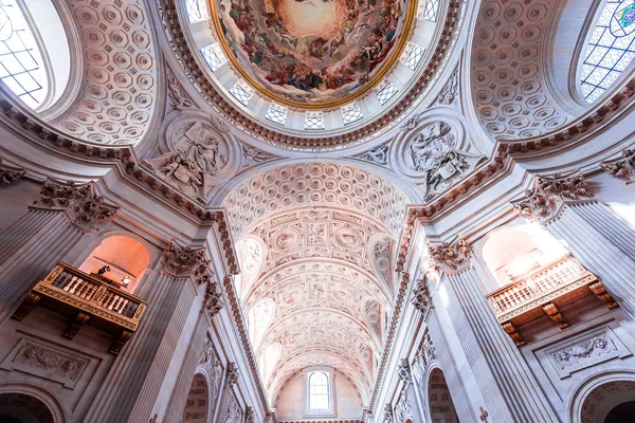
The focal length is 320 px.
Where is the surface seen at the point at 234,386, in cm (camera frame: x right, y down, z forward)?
(-412, 869, 1586)

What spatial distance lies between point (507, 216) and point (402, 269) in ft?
15.4

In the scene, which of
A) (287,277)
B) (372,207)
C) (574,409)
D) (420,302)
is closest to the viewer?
(574,409)

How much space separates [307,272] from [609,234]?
15.2 meters

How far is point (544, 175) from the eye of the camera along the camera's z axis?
985 cm

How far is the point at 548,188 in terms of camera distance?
30.4ft

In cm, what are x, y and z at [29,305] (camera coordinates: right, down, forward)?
(-632, 205, 700)

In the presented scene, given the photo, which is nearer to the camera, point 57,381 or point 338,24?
point 57,381

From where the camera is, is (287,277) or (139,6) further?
(287,277)

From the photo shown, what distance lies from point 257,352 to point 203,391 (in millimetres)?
9212

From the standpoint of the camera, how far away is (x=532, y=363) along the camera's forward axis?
7.62m

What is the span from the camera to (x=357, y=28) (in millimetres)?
20188

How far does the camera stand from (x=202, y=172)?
1370 centimetres

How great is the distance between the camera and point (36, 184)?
900 centimetres

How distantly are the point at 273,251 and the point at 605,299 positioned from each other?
1467 centimetres

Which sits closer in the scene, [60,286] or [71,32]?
[60,286]

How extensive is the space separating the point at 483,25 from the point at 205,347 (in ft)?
54.9

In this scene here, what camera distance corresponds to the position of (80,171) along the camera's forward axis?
9.90 metres

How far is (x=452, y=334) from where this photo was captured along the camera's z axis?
9812mm

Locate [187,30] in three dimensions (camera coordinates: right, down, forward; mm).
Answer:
(-5850, -8190, 14422)

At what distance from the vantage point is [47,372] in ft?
22.7

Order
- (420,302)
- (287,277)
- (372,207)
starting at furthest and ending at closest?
(287,277) → (372,207) → (420,302)

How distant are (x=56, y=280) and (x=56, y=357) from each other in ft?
5.62
